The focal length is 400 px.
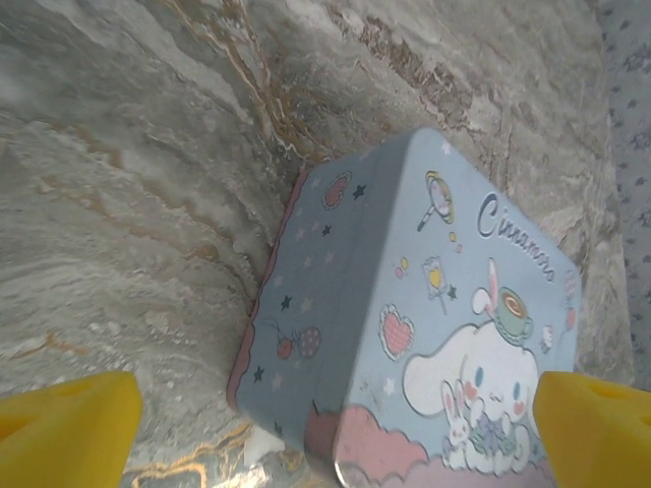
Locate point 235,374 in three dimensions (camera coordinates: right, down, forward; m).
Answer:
(-0.038, 0.056, 0.171)

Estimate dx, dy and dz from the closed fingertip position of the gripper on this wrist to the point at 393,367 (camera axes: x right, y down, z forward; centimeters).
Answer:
(2.1, 0.6, 3.6)

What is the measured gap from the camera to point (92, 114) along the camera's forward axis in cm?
14.4

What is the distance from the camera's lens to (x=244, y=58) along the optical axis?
186 mm

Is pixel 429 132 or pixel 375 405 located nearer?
pixel 375 405

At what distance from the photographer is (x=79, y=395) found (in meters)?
0.077

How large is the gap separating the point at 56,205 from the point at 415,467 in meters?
0.152

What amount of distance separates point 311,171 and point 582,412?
0.486 feet

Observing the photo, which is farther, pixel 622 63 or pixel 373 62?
pixel 622 63

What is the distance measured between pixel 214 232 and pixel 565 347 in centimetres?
19.9

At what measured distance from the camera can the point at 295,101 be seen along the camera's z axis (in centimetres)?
20.4

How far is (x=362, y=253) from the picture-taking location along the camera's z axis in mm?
138

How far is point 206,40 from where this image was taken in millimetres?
174

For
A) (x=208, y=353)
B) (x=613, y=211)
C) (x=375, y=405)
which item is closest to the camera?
(x=375, y=405)

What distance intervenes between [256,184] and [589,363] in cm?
46.3

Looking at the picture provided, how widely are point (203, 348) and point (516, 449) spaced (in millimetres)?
150

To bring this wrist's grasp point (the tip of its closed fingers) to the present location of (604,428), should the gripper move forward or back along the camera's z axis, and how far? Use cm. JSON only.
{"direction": "back", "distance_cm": 2.5}

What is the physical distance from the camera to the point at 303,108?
0.207 m

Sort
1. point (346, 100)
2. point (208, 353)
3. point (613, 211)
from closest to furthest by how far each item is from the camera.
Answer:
point (208, 353)
point (346, 100)
point (613, 211)

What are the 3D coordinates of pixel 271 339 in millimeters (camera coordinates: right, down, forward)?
(-21, 38, 161)

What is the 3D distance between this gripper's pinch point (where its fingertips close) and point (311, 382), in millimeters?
39

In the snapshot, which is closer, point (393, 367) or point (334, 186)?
point (393, 367)

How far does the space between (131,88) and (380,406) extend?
14.7cm

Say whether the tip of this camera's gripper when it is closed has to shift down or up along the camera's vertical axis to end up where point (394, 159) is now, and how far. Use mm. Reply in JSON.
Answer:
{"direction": "up", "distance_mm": 65}

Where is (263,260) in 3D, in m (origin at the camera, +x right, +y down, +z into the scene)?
(-0.028, 0.008, 0.188)

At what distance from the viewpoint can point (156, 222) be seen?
0.515ft

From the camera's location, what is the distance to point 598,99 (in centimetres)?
53.8
